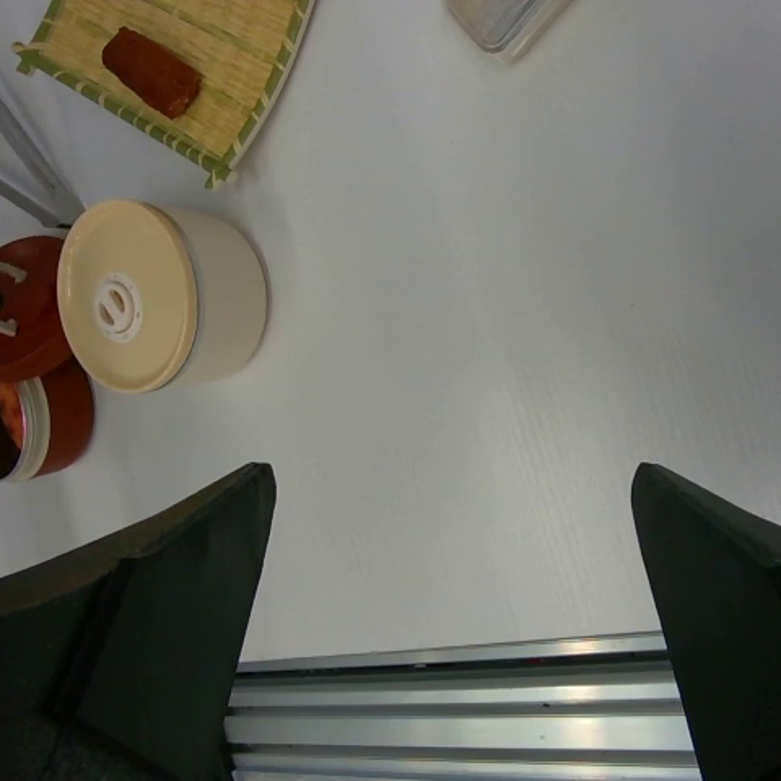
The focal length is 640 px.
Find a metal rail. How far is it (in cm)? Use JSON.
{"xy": [453, 700], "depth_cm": 39.7}
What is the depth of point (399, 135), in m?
0.36
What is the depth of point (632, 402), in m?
0.33
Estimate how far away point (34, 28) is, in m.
0.48
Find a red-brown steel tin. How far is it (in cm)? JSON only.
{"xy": [0, 431], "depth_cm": 50.4}
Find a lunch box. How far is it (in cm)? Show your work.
Pixel: (160, 293)
Endpoints: (57, 296), (269, 296)
Span in pixels = 269 - 57 = 212 px
Actual span: about 13.0 cm
Distance = focal length * actual span / span in pixels = 640 * 13.0 / 212 = 39.2 cm
